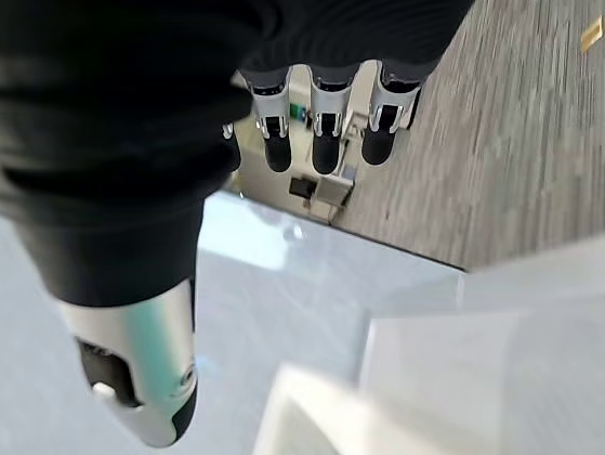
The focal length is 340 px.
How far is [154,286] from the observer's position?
63 millimetres

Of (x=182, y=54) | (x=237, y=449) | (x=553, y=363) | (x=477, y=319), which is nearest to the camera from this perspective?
(x=182, y=54)

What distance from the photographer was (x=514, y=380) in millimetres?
231

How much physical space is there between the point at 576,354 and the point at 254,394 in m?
0.429

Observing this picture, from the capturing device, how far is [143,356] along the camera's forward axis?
68 millimetres

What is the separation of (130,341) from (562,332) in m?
0.240

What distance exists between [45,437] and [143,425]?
0.564 metres

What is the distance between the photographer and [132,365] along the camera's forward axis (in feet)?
0.222

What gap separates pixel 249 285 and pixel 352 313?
177mm

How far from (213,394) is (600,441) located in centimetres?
46.6

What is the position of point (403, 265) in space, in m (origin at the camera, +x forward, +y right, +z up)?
(0.592, 0.173, -0.067)

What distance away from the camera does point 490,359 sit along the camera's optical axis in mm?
262

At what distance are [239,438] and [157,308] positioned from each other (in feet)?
1.692

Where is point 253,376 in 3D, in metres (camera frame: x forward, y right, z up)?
(0.515, -0.076, -0.231)

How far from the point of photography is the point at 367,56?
0.285 ft

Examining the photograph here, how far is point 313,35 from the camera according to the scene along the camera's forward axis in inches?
2.81

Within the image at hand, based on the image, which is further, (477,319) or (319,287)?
(319,287)

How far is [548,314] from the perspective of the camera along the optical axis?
22.1 cm

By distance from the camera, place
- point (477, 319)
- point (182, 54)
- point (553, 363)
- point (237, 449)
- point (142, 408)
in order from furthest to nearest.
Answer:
1. point (237, 449)
2. point (477, 319)
3. point (553, 363)
4. point (142, 408)
5. point (182, 54)

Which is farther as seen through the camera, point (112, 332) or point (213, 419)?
point (213, 419)

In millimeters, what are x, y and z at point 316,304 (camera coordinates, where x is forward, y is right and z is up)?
(560, 23, -129)

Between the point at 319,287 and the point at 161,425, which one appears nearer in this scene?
the point at 161,425

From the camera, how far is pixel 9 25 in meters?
0.039
